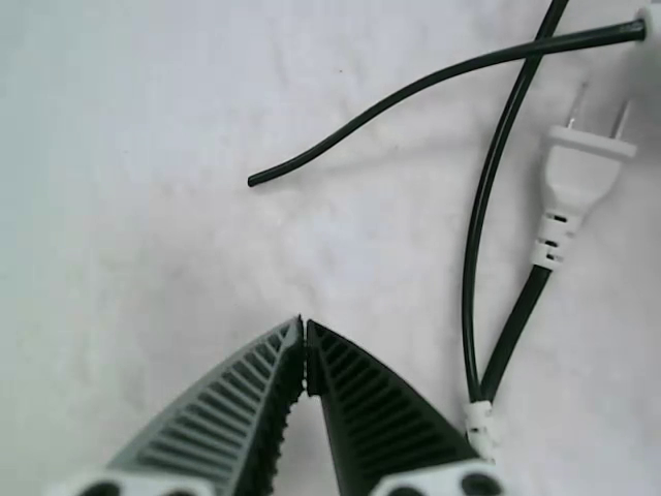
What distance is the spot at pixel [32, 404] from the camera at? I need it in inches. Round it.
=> 9 inches
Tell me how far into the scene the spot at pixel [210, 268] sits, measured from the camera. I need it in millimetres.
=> 189 millimetres
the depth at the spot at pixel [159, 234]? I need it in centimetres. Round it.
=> 20 centimetres
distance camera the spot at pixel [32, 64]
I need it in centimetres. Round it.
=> 25 centimetres
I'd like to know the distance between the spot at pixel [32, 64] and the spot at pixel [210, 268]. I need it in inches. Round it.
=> 6 inches
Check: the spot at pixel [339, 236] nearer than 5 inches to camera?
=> no
